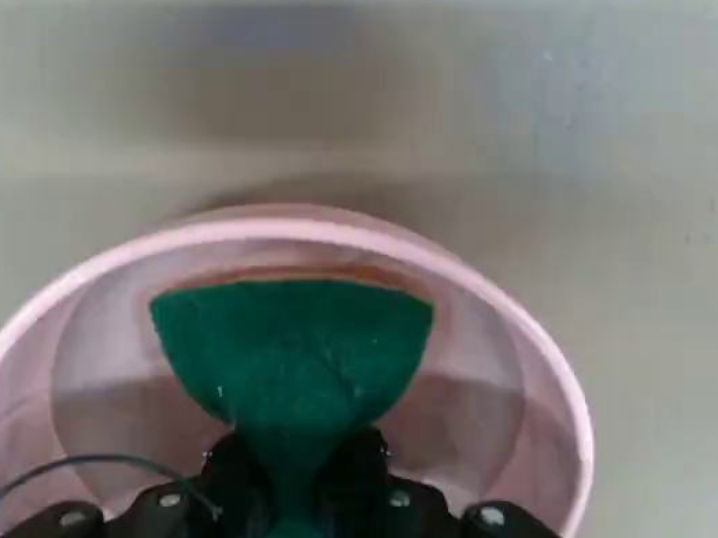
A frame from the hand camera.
(1) Looking at this photo, would you say the surface at column 502, row 201 is nearer to the camera than the surface at column 520, row 18?
(A) Yes
(B) No
Solution: B
(2) Looking at this photo, would you say the surface at column 683, row 522 is nearer to the camera than the surface at column 111, row 125?
(A) Yes
(B) No
Solution: B
(3) distance from the surface at column 282, row 278 to the surface at column 111, row 125?
(A) 5.9 centimeters
(B) 2.9 centimeters
(C) 4.1 centimeters
(D) 8.5 centimeters
Solution: A
(4) Check whether the distance from the camera to the surface at column 282, row 278 exceeds 20 centimeters.
(A) No
(B) Yes
Solution: A
(5) How far into the scene is the surface at column 288, row 426, counting from the camera?
(A) 12.6 centimeters
(B) 23.6 centimeters
(C) 6.7 centimeters
Solution: A
